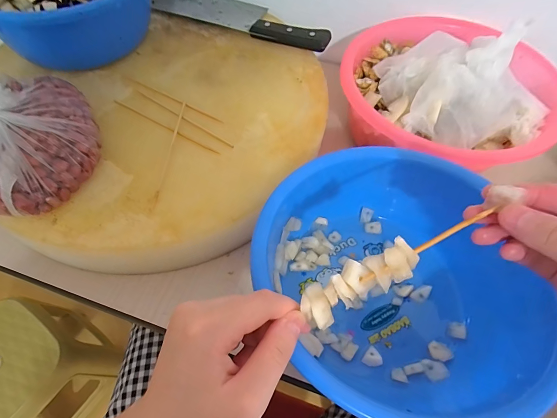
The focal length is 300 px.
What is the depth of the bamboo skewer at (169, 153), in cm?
30.1
